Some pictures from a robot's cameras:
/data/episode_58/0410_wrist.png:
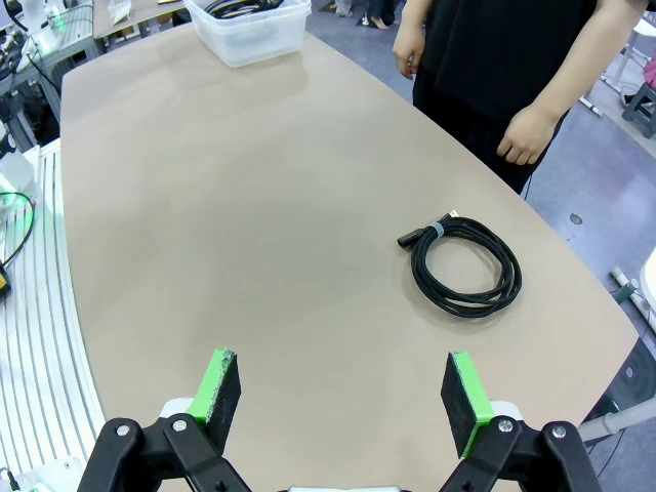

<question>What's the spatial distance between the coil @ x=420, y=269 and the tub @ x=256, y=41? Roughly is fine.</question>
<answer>The real-world distance between the coil @ x=420, y=269 and the tub @ x=256, y=41 is approximately 55 centimeters.</answer>
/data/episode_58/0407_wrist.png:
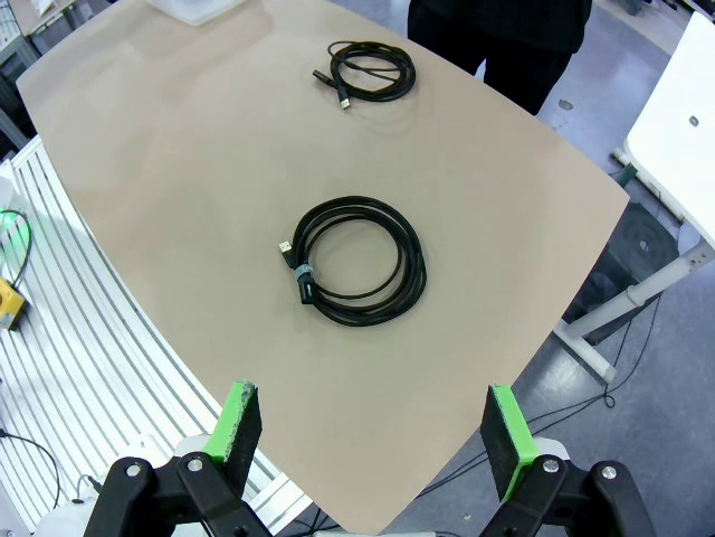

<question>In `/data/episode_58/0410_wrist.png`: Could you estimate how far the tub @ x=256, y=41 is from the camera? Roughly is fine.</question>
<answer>In camera coordinates, the tub @ x=256, y=41 has a depth of 63 centimeters.</answer>
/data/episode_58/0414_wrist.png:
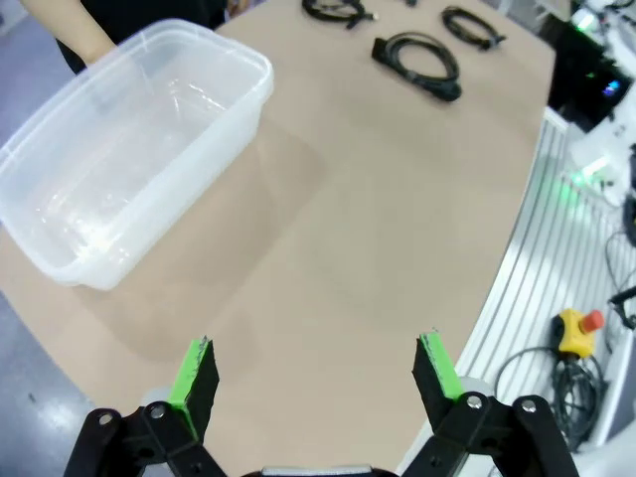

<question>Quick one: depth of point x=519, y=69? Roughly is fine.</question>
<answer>The range from the camera to point x=519, y=69 is 66 centimeters.</answer>
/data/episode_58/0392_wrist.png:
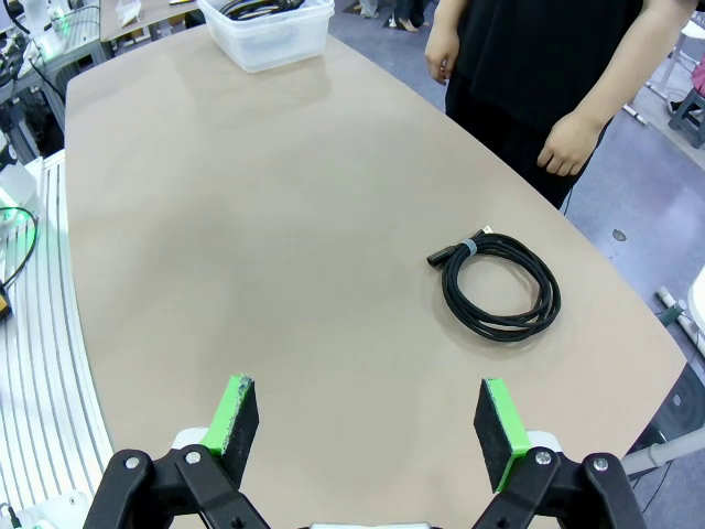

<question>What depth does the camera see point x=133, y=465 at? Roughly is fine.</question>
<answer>The camera sees point x=133, y=465 at a depth of 8 centimeters.</answer>
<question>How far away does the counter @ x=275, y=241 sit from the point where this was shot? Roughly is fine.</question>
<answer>From the viewpoint of this photo, the counter @ x=275, y=241 is 45 centimeters away.</answer>
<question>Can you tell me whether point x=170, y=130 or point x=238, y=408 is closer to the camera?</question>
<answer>Between point x=170, y=130 and point x=238, y=408, the lens is nearest to point x=238, y=408.</answer>
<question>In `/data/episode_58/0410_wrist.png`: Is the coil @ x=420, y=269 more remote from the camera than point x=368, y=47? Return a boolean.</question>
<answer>false</answer>
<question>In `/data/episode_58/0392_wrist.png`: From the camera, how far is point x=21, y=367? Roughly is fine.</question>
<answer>Point x=21, y=367 lies at roughly 49 centimeters from the camera.</answer>
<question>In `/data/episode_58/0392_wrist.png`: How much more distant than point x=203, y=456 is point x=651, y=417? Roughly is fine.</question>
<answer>The depth offset of point x=651, y=417 relative to point x=203, y=456 is 25 centimeters.</answer>
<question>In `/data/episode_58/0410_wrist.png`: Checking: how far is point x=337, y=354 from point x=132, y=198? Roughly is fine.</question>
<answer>Between point x=337, y=354 and point x=132, y=198, the distance is 36 centimeters.</answer>
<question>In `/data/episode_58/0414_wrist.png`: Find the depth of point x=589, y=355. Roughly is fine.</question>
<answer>Measured from the camera, point x=589, y=355 is 52 centimeters away.</answer>
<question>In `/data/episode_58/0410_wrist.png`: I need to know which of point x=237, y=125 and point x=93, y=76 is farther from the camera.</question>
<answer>Between point x=237, y=125 and point x=93, y=76, the greater distance from the camera belongs to point x=93, y=76.</answer>
